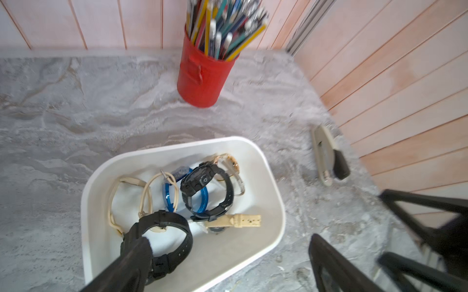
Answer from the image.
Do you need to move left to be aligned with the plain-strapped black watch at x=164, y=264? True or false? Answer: True
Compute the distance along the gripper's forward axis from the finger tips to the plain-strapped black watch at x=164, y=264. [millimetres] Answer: 61
